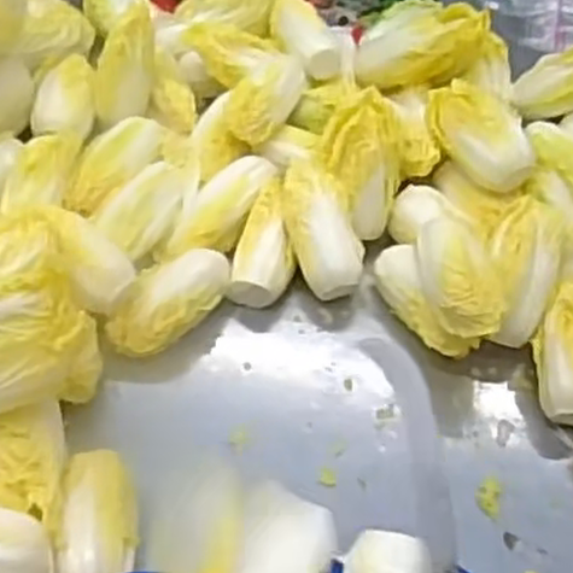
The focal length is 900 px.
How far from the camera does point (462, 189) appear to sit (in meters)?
0.767

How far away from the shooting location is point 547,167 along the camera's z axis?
743 mm

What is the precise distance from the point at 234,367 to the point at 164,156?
0.654 ft

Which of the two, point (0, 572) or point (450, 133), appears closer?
point (0, 572)

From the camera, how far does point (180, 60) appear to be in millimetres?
858

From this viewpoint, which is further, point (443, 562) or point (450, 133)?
point (450, 133)

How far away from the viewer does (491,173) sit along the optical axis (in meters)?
0.728

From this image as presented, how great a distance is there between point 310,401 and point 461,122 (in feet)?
0.895

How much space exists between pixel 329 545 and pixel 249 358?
282 mm

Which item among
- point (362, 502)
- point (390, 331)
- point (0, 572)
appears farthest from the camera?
point (390, 331)

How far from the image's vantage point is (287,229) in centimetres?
72.8

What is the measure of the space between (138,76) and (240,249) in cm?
20.1

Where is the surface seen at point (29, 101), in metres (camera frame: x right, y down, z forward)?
(-0.229, -0.164, 0.816)

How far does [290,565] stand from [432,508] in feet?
0.242

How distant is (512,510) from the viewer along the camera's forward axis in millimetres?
621

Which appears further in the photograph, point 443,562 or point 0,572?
point 0,572

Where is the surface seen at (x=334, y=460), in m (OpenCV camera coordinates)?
(0.035, 0.126, 0.650)

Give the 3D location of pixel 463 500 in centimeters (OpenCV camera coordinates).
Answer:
(12.5, 15.0, 62.9)

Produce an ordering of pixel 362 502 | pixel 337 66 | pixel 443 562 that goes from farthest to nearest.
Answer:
pixel 337 66
pixel 362 502
pixel 443 562

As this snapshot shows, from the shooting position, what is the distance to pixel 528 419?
2.263 feet

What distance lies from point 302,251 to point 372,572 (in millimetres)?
359

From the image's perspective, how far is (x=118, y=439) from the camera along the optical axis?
2.146 feet

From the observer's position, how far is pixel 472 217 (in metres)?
0.761
